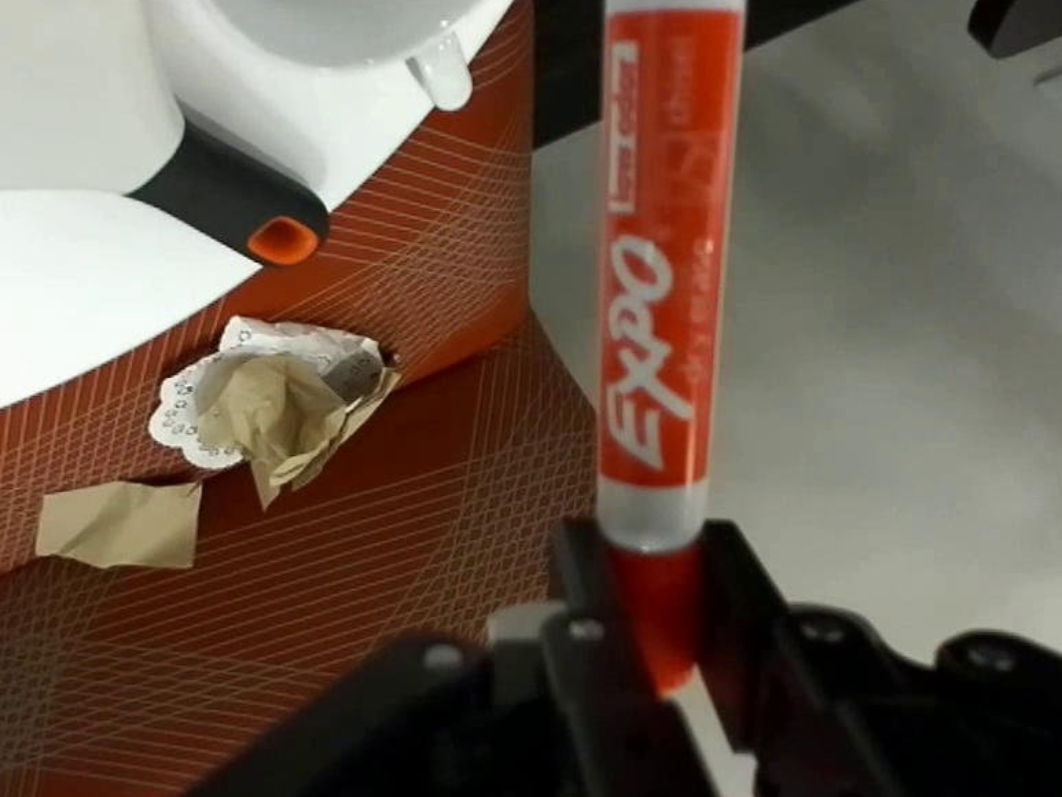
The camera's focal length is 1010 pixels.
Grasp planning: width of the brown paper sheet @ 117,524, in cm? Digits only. 9.6
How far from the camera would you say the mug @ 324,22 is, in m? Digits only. 0.253
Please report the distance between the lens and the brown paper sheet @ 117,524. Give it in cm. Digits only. 110.1
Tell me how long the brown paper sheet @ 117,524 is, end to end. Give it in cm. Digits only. 16.5
